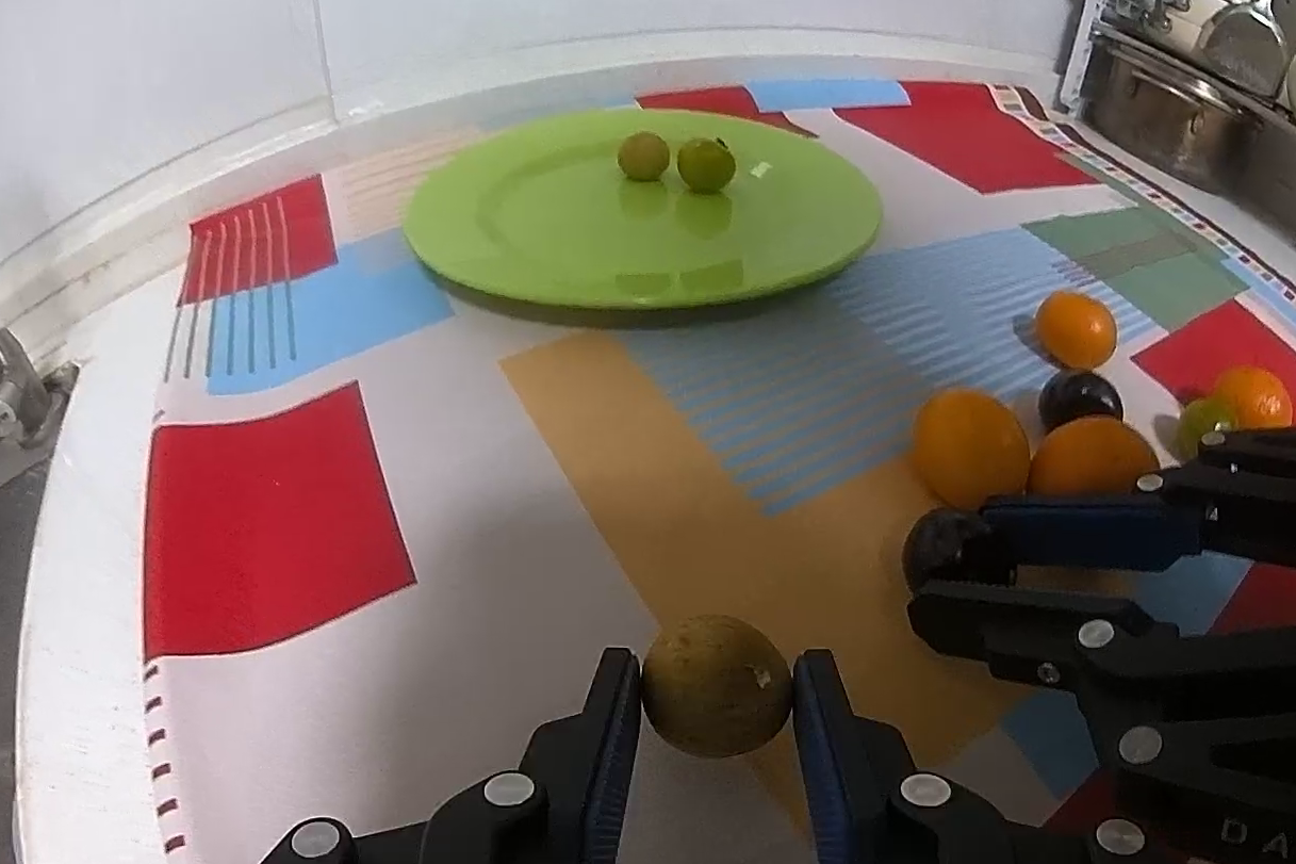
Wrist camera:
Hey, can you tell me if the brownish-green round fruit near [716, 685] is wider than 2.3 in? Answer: no
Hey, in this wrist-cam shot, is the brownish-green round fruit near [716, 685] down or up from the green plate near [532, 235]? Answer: down
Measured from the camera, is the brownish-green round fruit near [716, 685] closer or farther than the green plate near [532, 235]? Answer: closer
